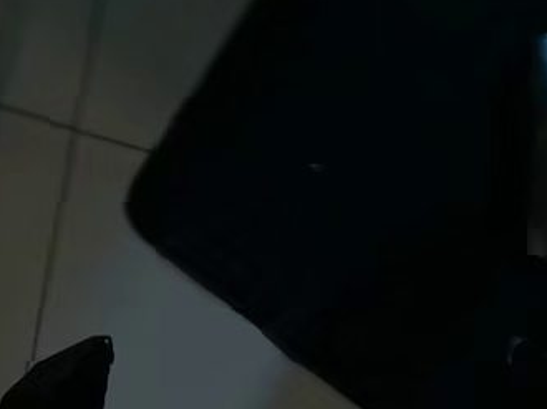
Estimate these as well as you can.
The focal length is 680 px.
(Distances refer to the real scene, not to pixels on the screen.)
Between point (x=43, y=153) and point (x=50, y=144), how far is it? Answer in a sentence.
A string stretched from point (x=50, y=144) to point (x=43, y=153) would measure 12 mm.
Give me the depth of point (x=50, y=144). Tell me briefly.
Point (x=50, y=144) sits 677 mm from the camera.
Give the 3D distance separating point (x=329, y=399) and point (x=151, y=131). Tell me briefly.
The distance from point (x=329, y=399) to point (x=151, y=131) is 319 mm.
